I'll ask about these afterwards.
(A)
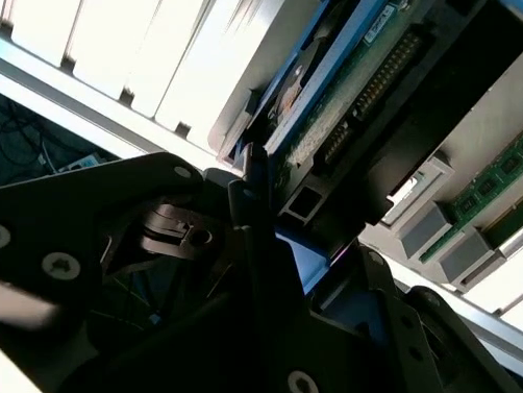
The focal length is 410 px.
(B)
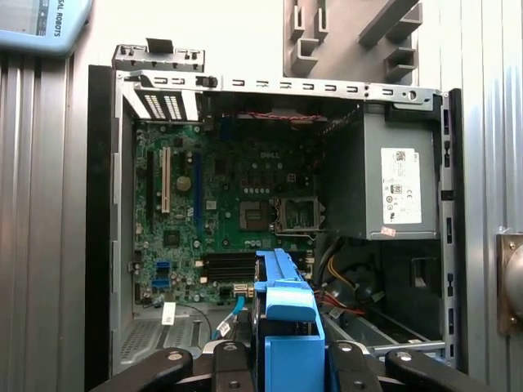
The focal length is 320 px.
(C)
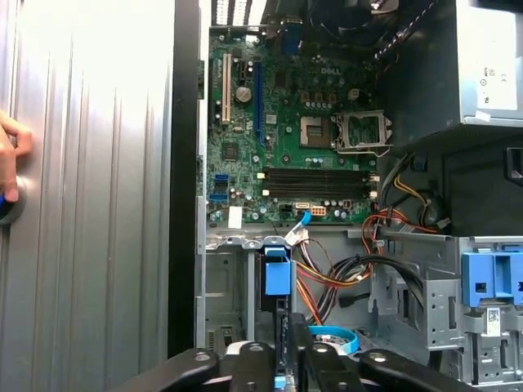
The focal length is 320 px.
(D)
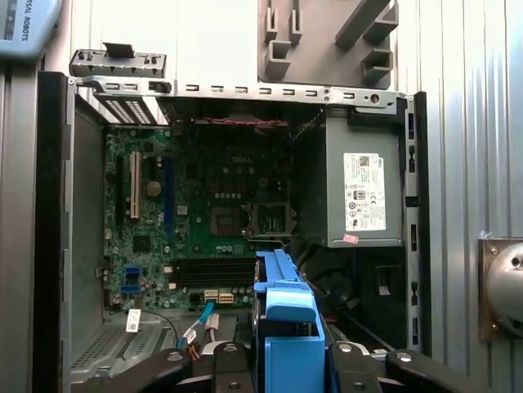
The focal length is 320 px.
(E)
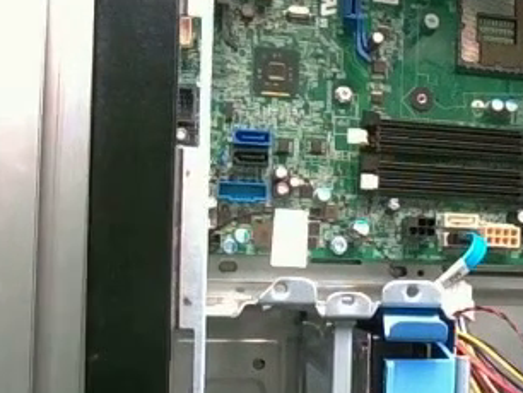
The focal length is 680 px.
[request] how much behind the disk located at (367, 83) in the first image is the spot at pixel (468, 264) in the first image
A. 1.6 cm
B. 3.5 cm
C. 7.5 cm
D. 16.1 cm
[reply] D
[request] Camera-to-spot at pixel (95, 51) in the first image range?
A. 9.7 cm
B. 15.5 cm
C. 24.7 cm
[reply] C
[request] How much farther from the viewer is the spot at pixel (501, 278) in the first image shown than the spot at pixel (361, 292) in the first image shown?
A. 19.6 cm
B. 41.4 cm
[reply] A
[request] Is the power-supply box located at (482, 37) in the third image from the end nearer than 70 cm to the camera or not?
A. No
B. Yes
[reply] B
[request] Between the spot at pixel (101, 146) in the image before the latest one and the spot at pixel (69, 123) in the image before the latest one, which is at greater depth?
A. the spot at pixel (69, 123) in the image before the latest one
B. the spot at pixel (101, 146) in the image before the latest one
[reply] B
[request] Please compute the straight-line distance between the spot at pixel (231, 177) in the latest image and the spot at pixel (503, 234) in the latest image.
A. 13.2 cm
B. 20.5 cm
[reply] A
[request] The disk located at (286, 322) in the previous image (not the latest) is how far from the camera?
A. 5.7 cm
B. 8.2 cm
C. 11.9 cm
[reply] C
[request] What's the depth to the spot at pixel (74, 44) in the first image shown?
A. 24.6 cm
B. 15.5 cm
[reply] A
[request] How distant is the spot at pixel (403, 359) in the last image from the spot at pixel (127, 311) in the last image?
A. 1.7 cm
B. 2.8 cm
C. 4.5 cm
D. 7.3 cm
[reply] D
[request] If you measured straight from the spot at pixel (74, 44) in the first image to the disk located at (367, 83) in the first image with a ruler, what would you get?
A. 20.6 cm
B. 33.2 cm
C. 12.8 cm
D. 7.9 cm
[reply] A
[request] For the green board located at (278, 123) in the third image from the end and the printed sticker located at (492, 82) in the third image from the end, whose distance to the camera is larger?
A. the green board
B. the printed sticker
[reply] A
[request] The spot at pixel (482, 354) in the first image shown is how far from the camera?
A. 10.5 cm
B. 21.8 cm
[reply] A
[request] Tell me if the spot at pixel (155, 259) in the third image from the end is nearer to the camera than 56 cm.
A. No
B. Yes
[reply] B
